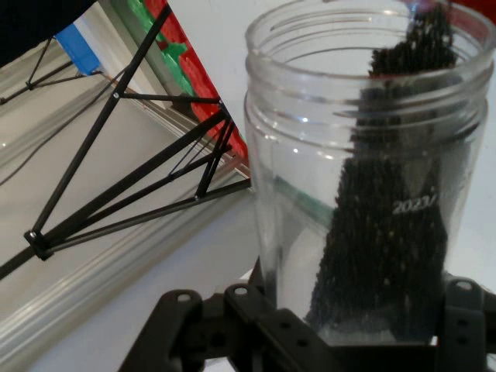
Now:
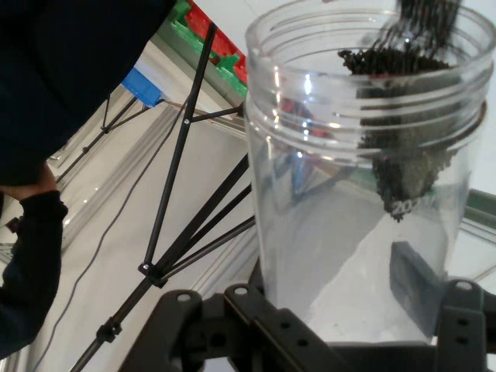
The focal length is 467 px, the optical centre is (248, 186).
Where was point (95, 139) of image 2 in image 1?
[16, 92]
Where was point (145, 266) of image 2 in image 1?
[32, 234]
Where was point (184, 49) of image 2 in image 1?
[133, 24]
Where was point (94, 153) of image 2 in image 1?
[12, 107]
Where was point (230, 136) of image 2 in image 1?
[160, 126]
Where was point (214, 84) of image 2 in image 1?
[155, 68]
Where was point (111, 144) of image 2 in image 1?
[32, 102]
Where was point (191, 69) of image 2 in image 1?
[134, 45]
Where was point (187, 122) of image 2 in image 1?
[116, 95]
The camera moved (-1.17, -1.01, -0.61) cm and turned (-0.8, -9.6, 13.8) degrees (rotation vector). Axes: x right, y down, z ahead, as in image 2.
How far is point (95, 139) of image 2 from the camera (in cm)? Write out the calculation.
Same point in image 1: (16, 92)
Lens distortion: small
Without the rotation = (16, 92) rotated by (0.8, 9.6, -13.8) degrees = (91, 137)
Parallax in x = 91 − 95 = -4 px, too small to triangulate
Depth by eye ≈ 311.1 cm
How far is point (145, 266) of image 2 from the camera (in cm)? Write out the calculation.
Same point in image 1: (32, 234)
Lens distortion: small
Without the rotation = (32, 234) rotated by (0.8, 9.6, -13.8) degrees = (136, 263)
Parallax in x = 136 − 145 = -9 px, too small to triangulate
Depth by eye ≈ 91.3 cm
